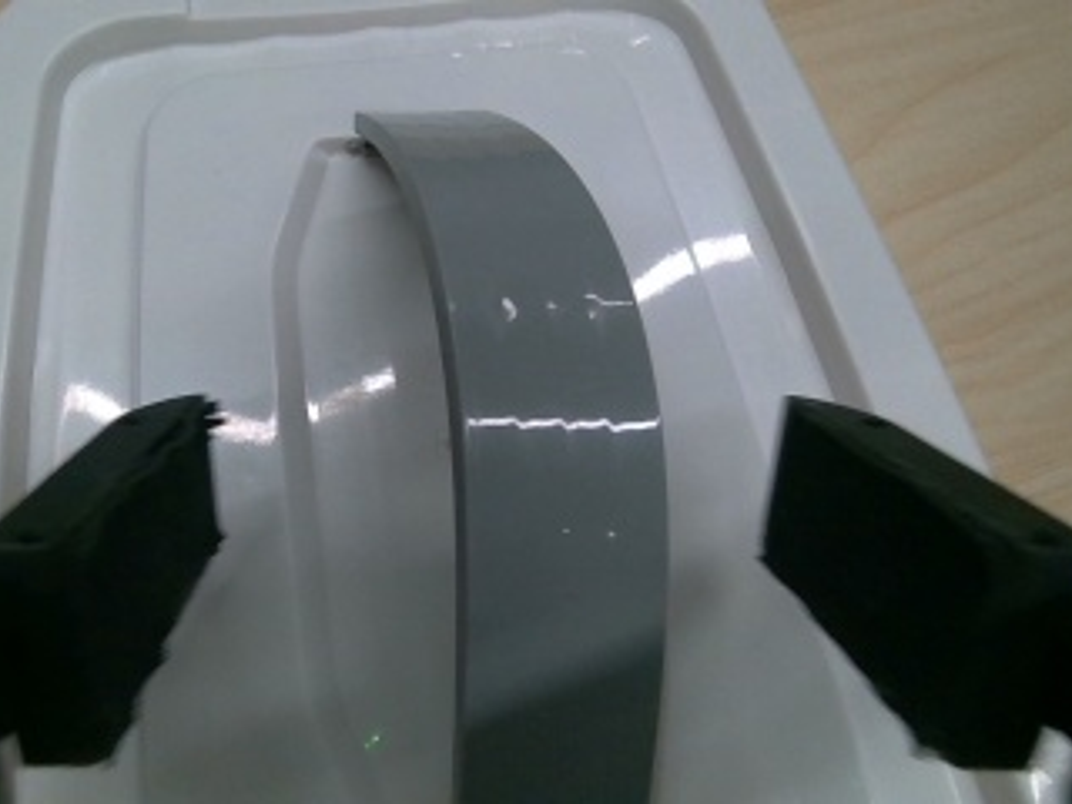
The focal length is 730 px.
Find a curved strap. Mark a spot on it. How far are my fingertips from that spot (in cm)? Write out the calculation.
Where the fingertips would meet: at (494, 450), depth ~ 11.4 cm
Curved strap: at (557, 443), depth ~ 8.1 cm
Ahead = object depth - fingertip depth = 8.1 - 11.4 = -3.3 cm
Right of the fingertips ~ 0.4 cm
Down from the fingertips ~ -0.3 cm
Straight-line distance = sqrt(ahead**2 + right**2 + down**2) = sqrt((-3.3)**2 + 0.4**2 + (-0.3)**2) = 3.3 cm
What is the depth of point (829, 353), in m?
0.130
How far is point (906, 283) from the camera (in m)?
0.144
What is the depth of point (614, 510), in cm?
8.1
